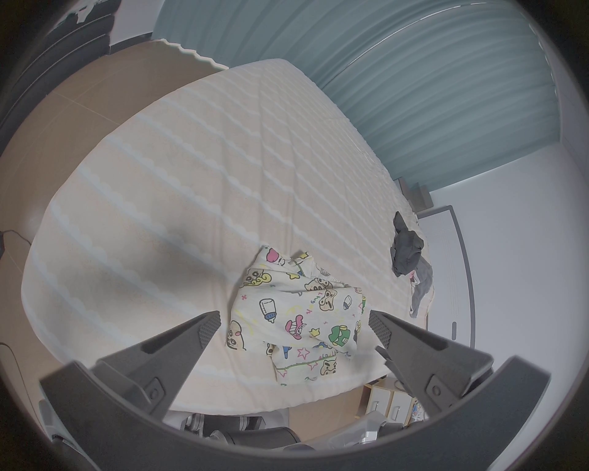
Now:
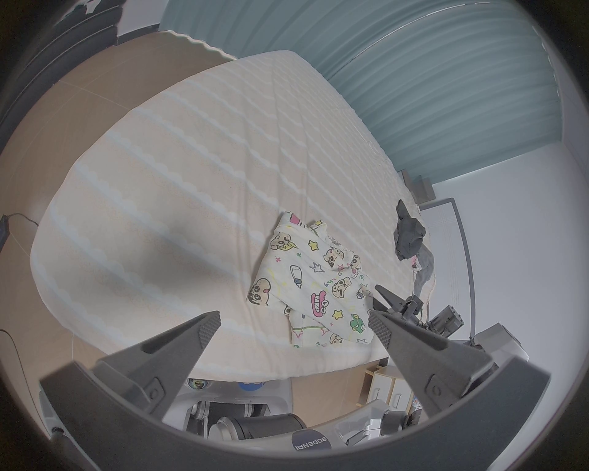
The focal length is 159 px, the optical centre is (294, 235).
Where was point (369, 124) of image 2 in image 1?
[365, 133]
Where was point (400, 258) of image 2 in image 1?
[397, 275]
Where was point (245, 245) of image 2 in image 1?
[221, 289]
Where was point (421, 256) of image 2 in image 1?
[419, 269]
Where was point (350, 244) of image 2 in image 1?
[342, 271]
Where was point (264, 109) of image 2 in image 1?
[247, 126]
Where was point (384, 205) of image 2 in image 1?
[380, 220]
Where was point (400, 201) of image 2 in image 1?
[397, 212]
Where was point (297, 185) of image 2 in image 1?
[282, 212]
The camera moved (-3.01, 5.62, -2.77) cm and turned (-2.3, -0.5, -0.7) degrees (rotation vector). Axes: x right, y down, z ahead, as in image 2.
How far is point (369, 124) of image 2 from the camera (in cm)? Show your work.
Same point in image 1: (365, 133)
Lens distortion: too large to triangulate
Depth by eye ≈ 121.6 cm
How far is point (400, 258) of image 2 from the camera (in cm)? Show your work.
Same point in image 1: (397, 275)
Lens distortion: too large to triangulate
Depth by eye ≈ 74.0 cm
